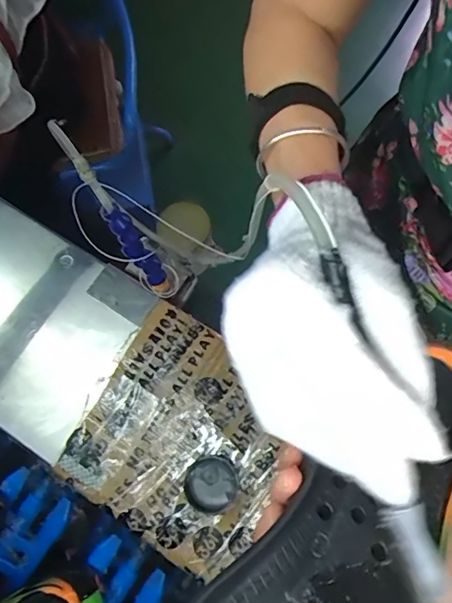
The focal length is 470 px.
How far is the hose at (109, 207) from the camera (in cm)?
51.8
